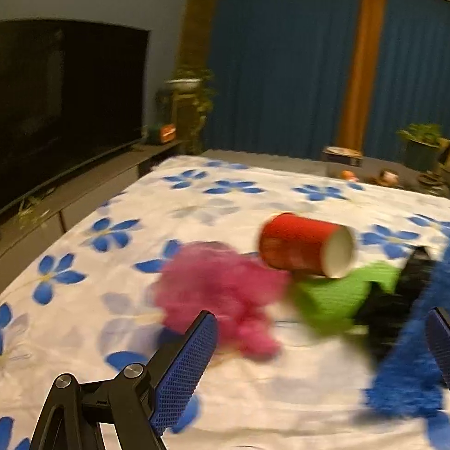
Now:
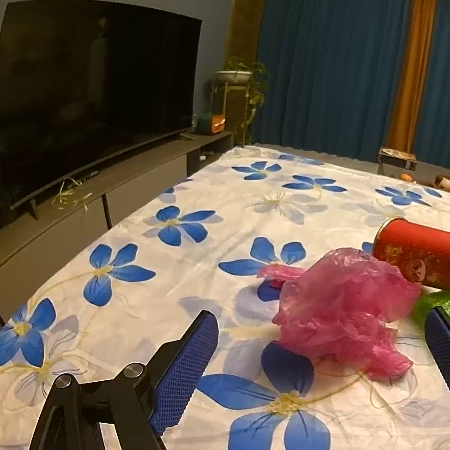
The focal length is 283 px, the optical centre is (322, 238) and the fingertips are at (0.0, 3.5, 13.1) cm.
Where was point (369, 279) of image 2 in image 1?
[227, 267]
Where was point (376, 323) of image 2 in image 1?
[238, 306]
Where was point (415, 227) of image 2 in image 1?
[296, 219]
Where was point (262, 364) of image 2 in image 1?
[156, 344]
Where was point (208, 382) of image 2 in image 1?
[115, 358]
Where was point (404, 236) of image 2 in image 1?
[282, 228]
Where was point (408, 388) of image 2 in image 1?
[277, 366]
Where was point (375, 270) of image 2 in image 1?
[231, 258]
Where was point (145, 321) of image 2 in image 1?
[75, 313]
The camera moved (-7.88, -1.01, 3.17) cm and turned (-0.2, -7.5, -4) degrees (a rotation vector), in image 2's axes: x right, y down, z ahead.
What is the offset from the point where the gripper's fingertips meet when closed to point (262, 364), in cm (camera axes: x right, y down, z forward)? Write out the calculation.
In image 1: (156, 344)
Lens distortion: too large to triangulate
Depth by eye ≈ 18.4 cm
Right of the camera ≈ -4.2 cm
Down from the camera ≈ 9.0 cm
From the fingertips = (right, down, depth) - fingertips = (-4.2, 9.0, 18.4) - (0.0, 3.5, 13.1) = (-4.2, 5.5, 5.3) cm
Would closing now pinch that exact spot? no
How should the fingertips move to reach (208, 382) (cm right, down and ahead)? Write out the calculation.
In image 1: (115, 358)
Lens distortion: too large to triangulate
Depth by eye ≈ 16.3 cm
Right of the camera ≈ -7.7 cm
Down from the camera ≈ 9.8 cm
From the fingertips = (right, down, depth) - fingertips = (-7.7, 9.8, 16.3) - (0.0, 3.5, 13.1) = (-7.7, 6.3, 3.2) cm
Would closing now pinch that exact spot? no
